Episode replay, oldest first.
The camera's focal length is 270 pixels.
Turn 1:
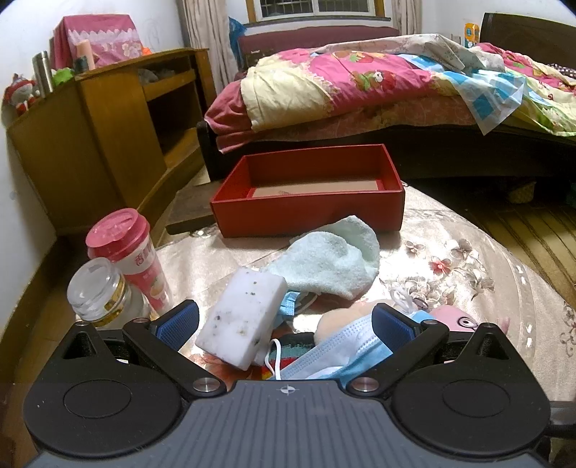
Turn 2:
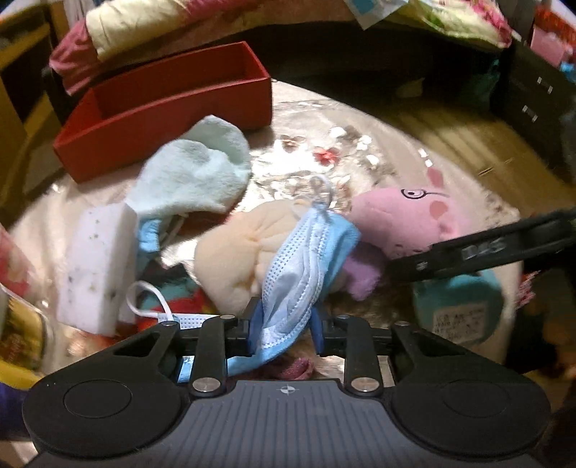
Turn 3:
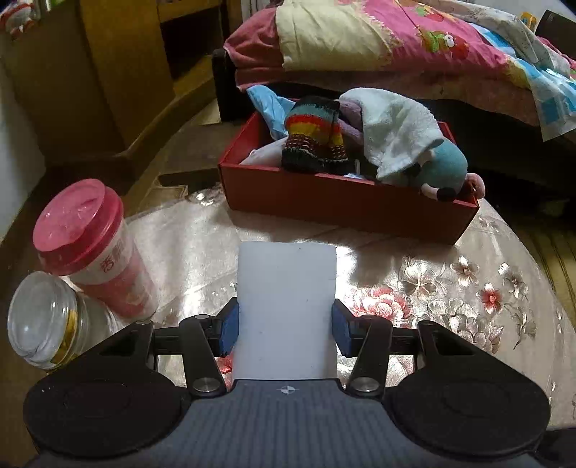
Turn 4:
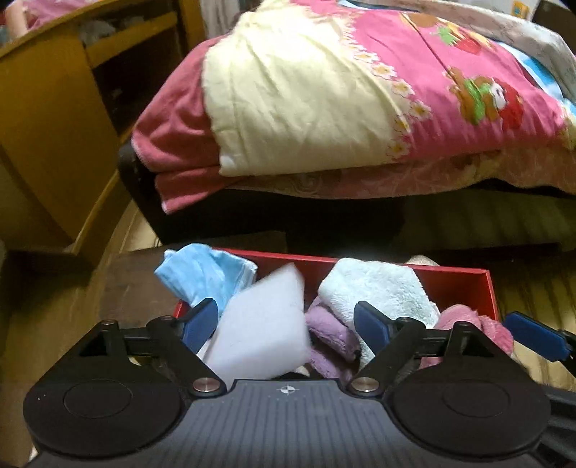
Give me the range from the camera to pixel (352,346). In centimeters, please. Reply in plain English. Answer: The distance between the lens and pixel (352,346) is 15.4cm.
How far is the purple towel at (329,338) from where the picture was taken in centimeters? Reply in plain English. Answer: From the viewpoint of this photo, the purple towel at (329,338) is 16.1cm away.
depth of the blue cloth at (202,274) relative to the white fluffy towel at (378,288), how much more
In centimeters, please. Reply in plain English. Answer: Behind the white fluffy towel at (378,288), at a greater camera distance, sits the blue cloth at (202,274), by 4.8cm.
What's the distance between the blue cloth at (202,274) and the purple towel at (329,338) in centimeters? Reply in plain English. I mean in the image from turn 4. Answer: The straight-line distance between the blue cloth at (202,274) and the purple towel at (329,338) is 11.6cm.
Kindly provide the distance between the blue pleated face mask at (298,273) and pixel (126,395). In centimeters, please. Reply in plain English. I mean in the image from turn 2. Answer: The straight-line distance between the blue pleated face mask at (298,273) and pixel (126,395) is 10.0cm.
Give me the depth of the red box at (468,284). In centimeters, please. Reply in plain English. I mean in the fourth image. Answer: Measured from the camera, the red box at (468,284) is 20.8cm away.
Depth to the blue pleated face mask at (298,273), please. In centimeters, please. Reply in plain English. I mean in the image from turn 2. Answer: Measured from the camera, the blue pleated face mask at (298,273) is 13.6cm away.
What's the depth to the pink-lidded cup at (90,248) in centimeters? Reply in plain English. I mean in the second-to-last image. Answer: Relative to the camera, the pink-lidded cup at (90,248) sits at a depth of 13.8cm.
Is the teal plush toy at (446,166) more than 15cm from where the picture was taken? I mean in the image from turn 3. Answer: yes
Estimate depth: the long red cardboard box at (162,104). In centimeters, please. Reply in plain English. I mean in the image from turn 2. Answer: The long red cardboard box at (162,104) lies at roughly 24.0cm from the camera.
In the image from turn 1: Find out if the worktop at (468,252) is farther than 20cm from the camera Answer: yes
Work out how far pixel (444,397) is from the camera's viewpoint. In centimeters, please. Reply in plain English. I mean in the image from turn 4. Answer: The image puts pixel (444,397) at a depth of 5.0cm.
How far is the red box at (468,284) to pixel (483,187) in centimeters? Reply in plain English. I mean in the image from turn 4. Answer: The segment joining the red box at (468,284) and pixel (483,187) has a length of 16.2cm.
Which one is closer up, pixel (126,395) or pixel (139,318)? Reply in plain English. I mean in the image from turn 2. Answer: Between pixel (139,318) and pixel (126,395), the nearer to the camera turns out to be pixel (126,395).
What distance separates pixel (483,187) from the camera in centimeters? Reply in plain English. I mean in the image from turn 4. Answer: Measured from the camera, pixel (483,187) is 28.2cm away.
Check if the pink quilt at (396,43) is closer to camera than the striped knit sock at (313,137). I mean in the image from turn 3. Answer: no
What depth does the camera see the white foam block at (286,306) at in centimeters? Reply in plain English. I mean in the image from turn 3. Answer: The white foam block at (286,306) is at a depth of 12.9cm.
